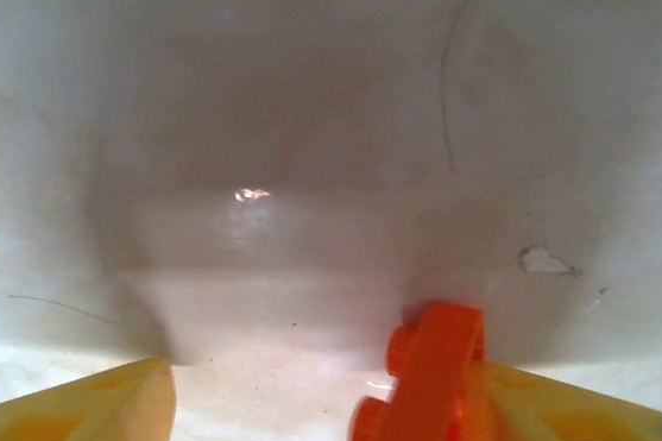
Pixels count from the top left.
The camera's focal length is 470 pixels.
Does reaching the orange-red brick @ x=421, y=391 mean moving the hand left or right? Right, no doubt.
